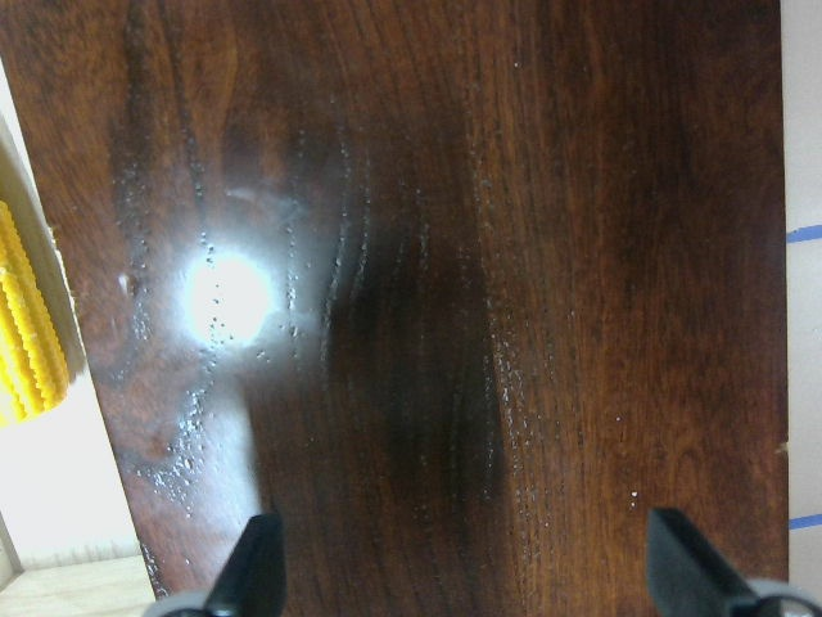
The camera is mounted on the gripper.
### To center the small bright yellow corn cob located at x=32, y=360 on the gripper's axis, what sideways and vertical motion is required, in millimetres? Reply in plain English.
185 millimeters to the left and 23 millimeters up, then it's aligned.

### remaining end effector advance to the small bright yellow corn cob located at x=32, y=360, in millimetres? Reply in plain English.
The small bright yellow corn cob located at x=32, y=360 is 108 millimeters ahead.

